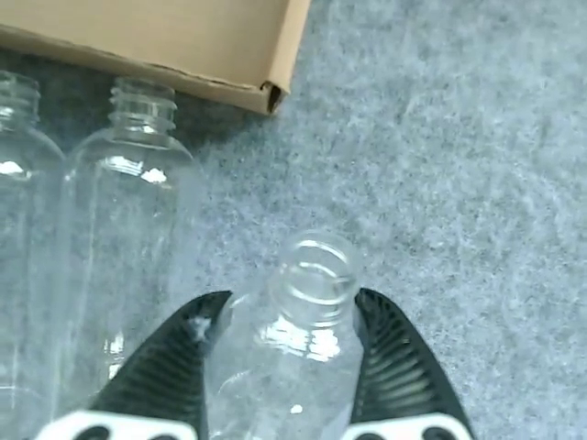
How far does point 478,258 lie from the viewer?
0.540ft

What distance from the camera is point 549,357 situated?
6.72 inches

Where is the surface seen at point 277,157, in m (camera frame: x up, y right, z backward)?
(0.024, -0.010, -0.154)

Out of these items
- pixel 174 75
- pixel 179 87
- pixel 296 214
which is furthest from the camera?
pixel 296 214

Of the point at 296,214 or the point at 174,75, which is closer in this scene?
the point at 174,75

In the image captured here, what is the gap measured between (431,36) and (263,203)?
0.294ft

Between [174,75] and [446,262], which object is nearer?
[174,75]

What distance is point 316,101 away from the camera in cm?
15.4

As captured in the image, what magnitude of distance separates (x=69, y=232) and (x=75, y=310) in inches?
1.12

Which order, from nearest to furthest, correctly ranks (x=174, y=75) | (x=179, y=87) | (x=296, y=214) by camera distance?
(x=174, y=75) → (x=179, y=87) → (x=296, y=214)

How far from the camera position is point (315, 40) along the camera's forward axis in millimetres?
153

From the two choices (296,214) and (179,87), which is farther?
(296,214)

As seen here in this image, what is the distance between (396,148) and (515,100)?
0.051 m

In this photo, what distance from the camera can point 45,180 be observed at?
0.146 m

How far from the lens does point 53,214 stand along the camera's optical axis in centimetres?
14.8

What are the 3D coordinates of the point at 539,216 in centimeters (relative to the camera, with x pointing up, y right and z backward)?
(0.2, 9.4, -16.6)

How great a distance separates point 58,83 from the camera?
145 millimetres

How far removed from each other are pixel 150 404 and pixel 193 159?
93 millimetres

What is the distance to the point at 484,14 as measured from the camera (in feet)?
0.521

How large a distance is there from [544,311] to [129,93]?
17.3cm

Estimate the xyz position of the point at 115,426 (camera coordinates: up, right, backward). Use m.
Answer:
(-0.035, -0.032, -0.071)

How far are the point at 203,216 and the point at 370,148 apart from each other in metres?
0.068

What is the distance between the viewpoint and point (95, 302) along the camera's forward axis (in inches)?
5.96
